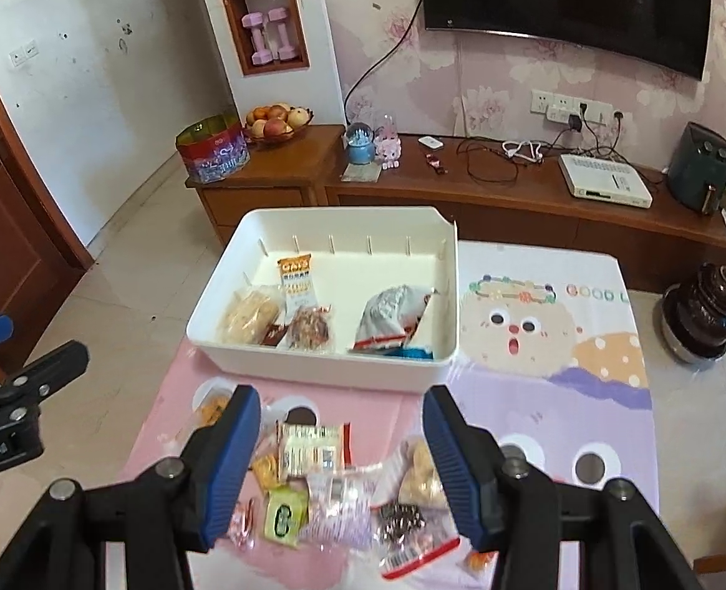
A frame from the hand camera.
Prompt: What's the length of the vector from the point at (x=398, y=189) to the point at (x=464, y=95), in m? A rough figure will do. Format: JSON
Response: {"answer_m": 0.5}

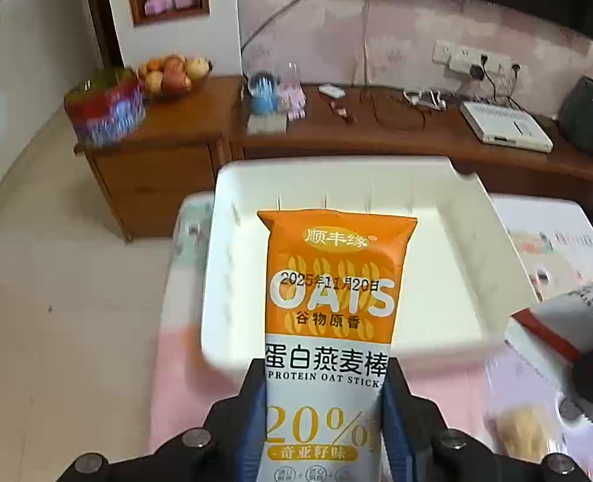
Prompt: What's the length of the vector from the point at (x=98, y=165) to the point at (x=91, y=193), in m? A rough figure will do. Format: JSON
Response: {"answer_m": 0.6}

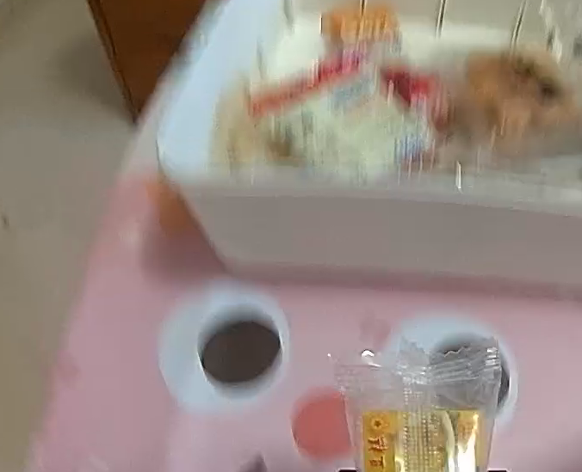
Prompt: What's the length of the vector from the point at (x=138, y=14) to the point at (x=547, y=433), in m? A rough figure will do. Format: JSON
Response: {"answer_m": 1.1}

